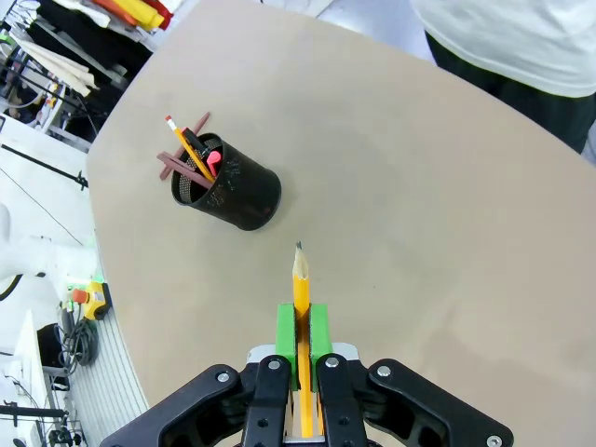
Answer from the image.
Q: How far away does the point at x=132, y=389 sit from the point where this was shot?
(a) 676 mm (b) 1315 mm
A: a
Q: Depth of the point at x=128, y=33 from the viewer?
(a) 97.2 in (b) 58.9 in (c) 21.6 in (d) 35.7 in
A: b
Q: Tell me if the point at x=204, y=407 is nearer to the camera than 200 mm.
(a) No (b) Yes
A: b
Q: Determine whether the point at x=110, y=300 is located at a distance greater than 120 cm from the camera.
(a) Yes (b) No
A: b
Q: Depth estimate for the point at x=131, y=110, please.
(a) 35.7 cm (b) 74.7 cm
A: b
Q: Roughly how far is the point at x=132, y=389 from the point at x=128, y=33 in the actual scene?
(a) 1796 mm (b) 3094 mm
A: a
